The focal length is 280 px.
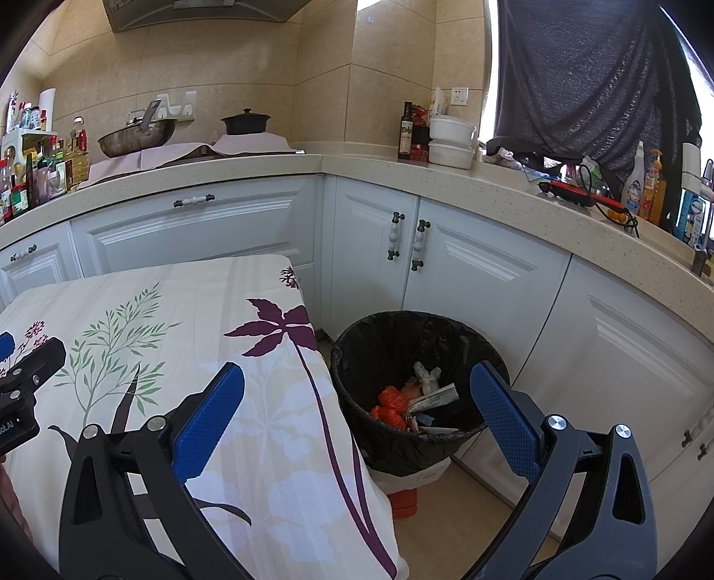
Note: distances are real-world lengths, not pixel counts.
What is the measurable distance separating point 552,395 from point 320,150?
1.083 m

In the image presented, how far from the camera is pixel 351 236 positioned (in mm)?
798

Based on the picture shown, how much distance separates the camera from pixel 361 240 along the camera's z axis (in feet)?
2.502

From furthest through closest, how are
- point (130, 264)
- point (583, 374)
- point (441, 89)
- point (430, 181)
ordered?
point (441, 89), point (130, 264), point (430, 181), point (583, 374)

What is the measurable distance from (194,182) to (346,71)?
2.155 ft

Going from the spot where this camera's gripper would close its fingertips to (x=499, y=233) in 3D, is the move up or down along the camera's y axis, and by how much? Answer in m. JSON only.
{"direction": "up", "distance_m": 0.132}

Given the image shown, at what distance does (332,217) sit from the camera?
0.853 metres

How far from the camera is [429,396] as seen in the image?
42.5 cm

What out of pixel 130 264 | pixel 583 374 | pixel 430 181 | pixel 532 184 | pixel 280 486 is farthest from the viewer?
pixel 532 184

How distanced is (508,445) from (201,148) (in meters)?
0.849

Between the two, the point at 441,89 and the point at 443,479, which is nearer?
the point at 443,479

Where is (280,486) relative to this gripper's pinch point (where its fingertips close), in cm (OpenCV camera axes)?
(-5.6, 10.5, 2.3)

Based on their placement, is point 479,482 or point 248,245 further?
point 248,245

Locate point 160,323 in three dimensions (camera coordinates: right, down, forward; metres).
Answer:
(-0.258, 0.047, 0.290)

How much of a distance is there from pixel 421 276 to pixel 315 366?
1.347 feet

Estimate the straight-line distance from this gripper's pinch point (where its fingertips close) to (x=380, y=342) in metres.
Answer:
0.358

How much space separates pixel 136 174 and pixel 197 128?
0.626 m

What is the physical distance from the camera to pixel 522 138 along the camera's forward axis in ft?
2.624

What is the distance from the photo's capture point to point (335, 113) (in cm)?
87.4

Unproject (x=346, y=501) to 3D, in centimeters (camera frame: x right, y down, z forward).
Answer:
(-0.8, 14.8, 14.8)

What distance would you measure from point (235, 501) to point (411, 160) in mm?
1070

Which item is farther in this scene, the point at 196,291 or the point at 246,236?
the point at 246,236

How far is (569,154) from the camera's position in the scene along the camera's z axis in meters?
0.646

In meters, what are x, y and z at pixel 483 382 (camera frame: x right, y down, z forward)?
(0.050, 0.038, 0.097)

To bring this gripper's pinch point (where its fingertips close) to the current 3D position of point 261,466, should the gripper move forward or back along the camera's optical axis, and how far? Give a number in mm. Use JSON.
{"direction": "forward", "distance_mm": 35}

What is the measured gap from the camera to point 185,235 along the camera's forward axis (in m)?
0.646

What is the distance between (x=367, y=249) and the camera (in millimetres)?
752
